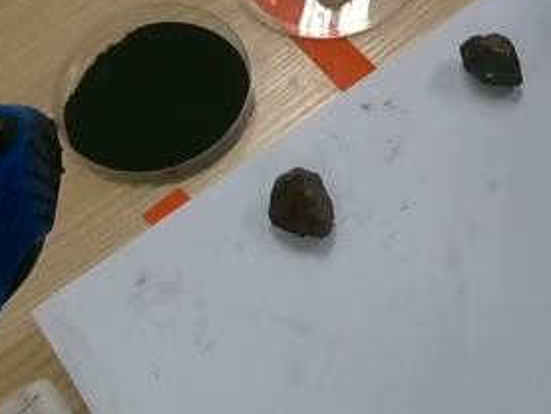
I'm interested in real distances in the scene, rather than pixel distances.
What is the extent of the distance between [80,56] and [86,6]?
3.1cm

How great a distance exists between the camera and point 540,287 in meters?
0.299

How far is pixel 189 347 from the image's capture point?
0.303 metres

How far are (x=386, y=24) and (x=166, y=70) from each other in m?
0.104

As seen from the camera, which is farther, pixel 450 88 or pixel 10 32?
pixel 10 32

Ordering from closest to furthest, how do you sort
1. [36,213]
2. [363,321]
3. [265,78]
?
1. [36,213]
2. [363,321]
3. [265,78]

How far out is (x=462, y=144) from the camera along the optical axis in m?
0.328

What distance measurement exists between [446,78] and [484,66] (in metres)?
0.019

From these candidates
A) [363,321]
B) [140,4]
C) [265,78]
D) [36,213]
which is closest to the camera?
[36,213]

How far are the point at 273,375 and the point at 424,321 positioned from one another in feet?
0.197

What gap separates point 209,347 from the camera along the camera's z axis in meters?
0.302

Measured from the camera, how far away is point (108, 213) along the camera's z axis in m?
0.332

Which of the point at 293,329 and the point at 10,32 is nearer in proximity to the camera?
the point at 293,329

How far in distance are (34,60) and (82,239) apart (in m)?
0.099

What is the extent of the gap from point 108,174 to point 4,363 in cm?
8.6

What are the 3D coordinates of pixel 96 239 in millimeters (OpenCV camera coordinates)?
(-73, 13, 327)

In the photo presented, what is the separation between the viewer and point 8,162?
100 mm

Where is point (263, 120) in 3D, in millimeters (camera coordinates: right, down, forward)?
(-5, -38, 343)

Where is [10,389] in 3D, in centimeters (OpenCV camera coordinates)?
(-9.9, 6.8, 30.5)

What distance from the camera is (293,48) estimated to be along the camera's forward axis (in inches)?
14.08

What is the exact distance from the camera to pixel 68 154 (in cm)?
34.5

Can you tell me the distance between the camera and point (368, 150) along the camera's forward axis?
331 millimetres
